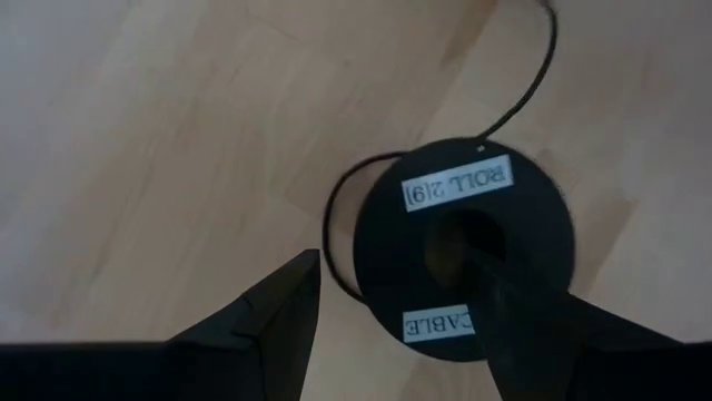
Estimate the straight-line distance from the gripper tips to the black labelled spool near x=392, y=251. Use metres.
~0.006 m
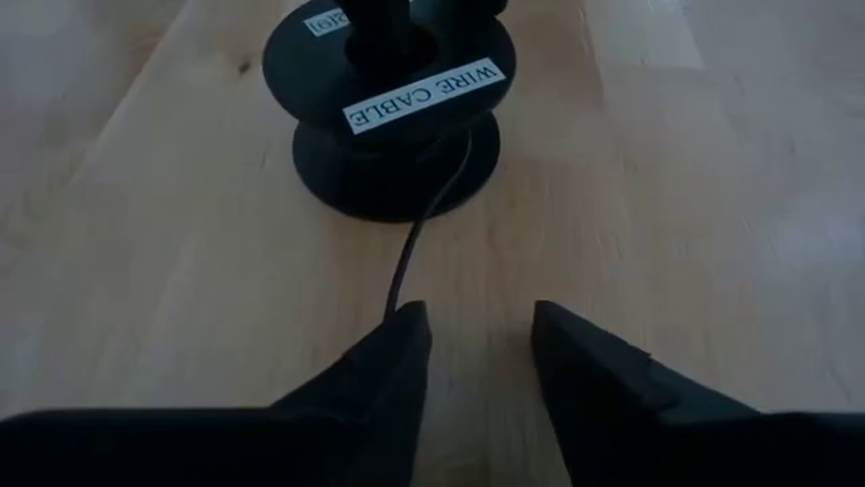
Estimate the straight-line distance from the gripper tips to the black spool near x=395, y=123. Use metres.
~0.052 m
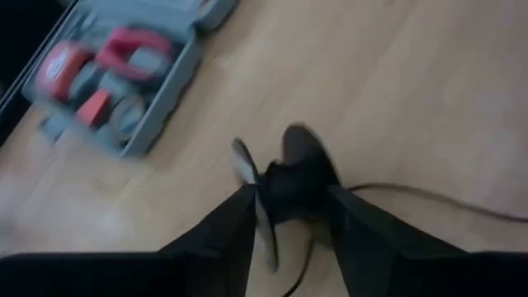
Estimate the straight-line distance from the gripper tips to the puck near x=307, y=161. Use metres.
~0.029 m
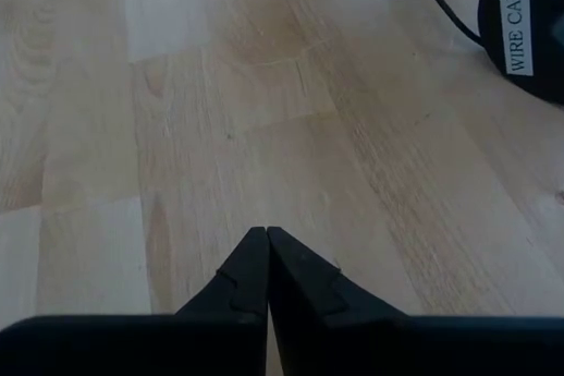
Estimate the straight-line distance from the gripper tips to the spool near x=535, y=33. Use metres.
~0.125 m
